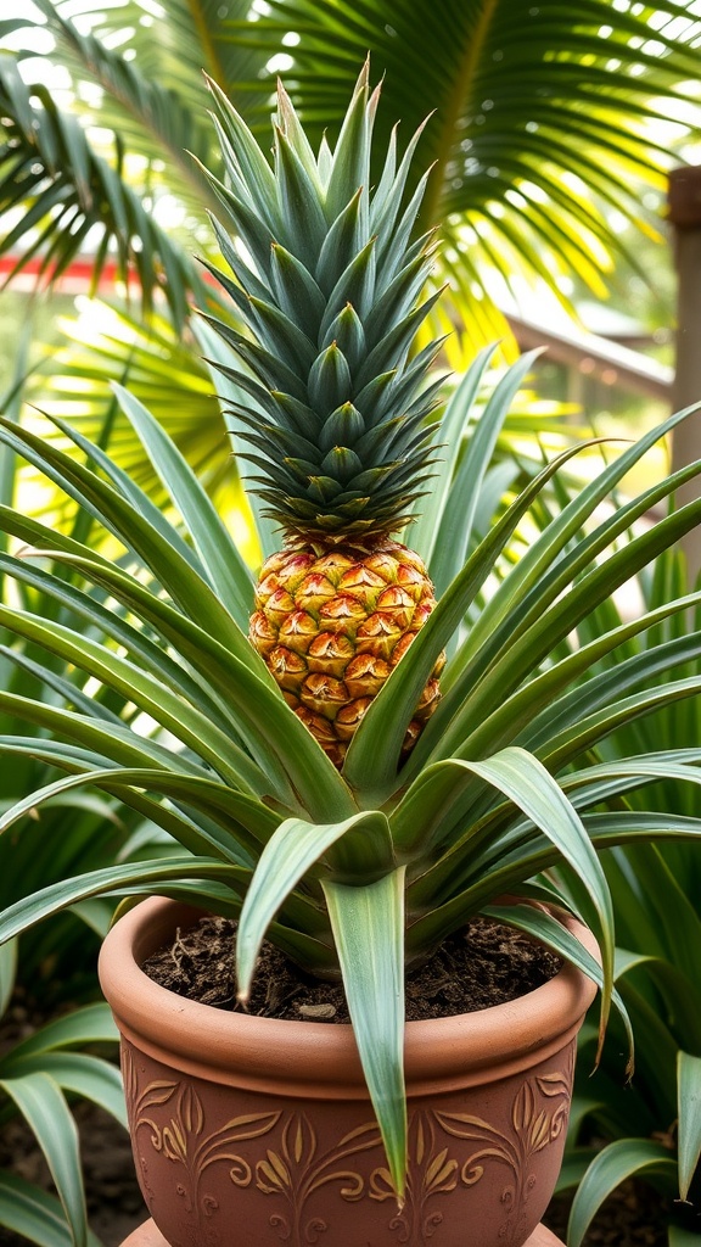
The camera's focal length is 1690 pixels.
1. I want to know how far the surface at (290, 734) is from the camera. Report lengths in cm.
Looks like 92.1 centimetres.
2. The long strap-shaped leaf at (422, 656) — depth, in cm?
Its depth is about 91.7 centimetres.
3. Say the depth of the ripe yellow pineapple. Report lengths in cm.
Roughly 99.5 centimetres.
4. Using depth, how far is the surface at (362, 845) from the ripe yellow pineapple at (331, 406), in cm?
I'd say 26.0 centimetres.
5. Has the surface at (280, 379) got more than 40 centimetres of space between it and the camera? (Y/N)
Y.
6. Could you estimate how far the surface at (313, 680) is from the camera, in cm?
About 100.1 centimetres.
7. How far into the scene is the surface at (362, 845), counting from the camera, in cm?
About 92.7 centimetres from the camera.
